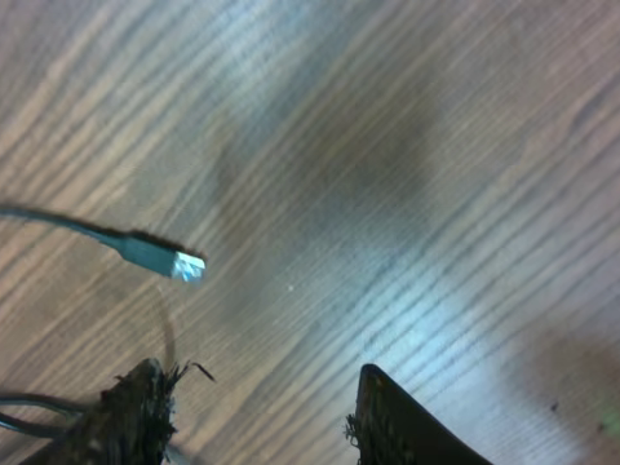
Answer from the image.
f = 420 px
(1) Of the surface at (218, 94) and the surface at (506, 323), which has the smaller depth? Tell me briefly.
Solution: That's the surface at (218, 94).
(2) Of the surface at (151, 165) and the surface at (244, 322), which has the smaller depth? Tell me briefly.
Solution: That's the surface at (151, 165).
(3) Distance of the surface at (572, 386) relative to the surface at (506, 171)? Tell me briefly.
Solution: It comes to 0.123 m.
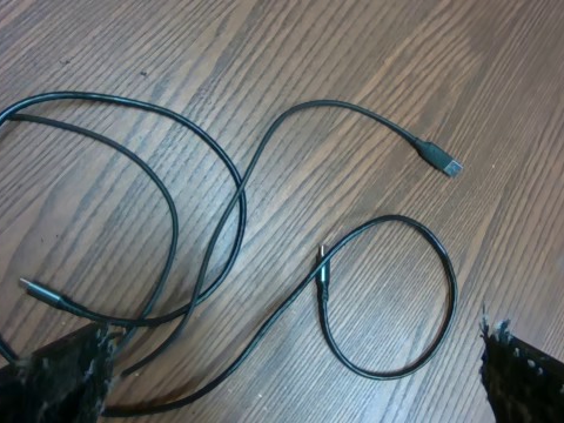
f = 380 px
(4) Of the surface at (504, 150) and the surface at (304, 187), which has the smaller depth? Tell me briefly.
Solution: That's the surface at (304, 187).
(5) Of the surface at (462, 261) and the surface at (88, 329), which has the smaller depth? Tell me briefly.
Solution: That's the surface at (88, 329).
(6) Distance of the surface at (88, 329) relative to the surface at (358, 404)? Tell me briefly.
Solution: It comes to 0.266 m.
